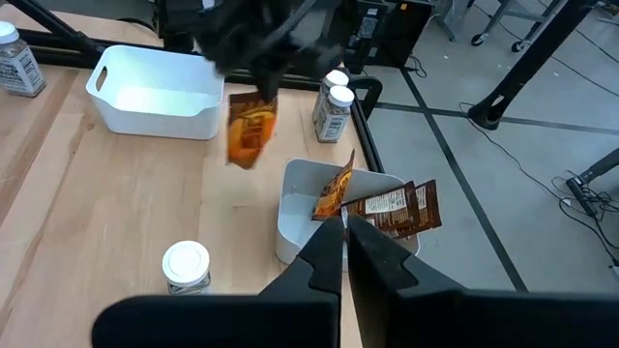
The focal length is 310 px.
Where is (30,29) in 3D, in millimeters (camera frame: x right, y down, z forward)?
(-539, -280, 599)

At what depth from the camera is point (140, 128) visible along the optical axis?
50.8 centimetres

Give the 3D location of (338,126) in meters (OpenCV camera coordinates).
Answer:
(0.051, -0.091, 0.584)

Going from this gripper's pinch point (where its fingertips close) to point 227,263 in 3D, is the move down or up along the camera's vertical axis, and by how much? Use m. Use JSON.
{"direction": "down", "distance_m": 0.102}

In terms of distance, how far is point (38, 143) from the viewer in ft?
1.54

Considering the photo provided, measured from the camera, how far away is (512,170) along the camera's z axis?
2.08m

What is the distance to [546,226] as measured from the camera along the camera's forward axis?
5.970ft

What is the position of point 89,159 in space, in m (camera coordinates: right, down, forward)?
(-0.337, -0.025, 0.473)

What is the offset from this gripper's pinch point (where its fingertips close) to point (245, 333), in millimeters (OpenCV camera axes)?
(-18, 0, -73)

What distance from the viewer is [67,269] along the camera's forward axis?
1.230 ft

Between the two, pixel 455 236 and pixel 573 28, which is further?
pixel 573 28

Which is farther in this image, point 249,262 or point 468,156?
point 468,156

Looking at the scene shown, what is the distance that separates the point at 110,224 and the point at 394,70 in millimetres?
2487

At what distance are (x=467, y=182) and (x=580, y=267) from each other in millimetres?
715

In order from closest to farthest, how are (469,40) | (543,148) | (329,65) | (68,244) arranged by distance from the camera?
(329,65), (68,244), (543,148), (469,40)

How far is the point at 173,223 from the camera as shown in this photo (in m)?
0.44

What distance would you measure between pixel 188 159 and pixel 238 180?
0.09m

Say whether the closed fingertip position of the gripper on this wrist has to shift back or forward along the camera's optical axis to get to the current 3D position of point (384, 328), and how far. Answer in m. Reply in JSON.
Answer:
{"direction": "back", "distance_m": 0.046}

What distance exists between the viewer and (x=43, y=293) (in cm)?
35.4

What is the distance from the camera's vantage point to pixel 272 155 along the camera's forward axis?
1.848 ft

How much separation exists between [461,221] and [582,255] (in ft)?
2.41

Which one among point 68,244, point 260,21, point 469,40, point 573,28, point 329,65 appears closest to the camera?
point 260,21

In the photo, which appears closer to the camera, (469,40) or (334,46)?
(334,46)

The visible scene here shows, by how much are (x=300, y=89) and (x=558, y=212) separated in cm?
202.2

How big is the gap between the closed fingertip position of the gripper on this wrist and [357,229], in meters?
0.02

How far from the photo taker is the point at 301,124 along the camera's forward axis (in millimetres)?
632

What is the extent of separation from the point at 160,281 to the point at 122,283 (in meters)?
0.04
